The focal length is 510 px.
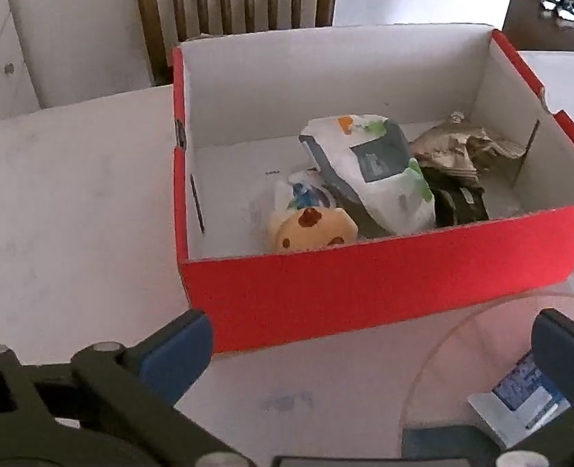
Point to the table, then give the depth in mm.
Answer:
(3, 216), 409 mm

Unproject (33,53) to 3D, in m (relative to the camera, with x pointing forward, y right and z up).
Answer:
(1.044, -0.612, 0.398)

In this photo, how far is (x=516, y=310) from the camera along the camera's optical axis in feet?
1.15

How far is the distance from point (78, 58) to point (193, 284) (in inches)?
40.78

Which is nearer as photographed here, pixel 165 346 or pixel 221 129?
pixel 165 346

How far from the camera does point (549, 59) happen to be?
22.22 inches

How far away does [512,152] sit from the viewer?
0.39m

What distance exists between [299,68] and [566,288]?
0.28 m

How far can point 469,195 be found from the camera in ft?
1.23

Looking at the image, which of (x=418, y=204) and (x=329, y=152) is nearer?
(x=418, y=204)

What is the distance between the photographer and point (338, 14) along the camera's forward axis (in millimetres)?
1183

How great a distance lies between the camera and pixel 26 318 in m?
0.35

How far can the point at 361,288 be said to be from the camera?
29.2cm

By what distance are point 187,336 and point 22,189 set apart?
381 mm

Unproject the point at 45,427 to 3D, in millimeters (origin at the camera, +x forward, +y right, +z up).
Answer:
(69, -38, -30)

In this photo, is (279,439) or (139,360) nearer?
(139,360)

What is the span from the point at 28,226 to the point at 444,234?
33.7cm

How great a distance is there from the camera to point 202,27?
1.08 m
